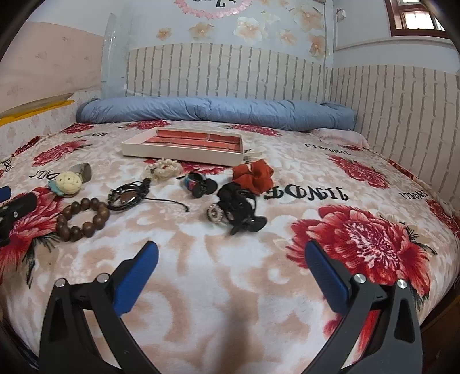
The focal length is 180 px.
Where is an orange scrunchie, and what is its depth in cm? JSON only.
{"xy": [256, 179], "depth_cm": 29.7}
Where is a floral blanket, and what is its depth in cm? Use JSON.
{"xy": [240, 303], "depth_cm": 12.7}
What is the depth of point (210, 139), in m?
0.622
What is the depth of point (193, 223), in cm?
21.2
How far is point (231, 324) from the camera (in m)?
0.109
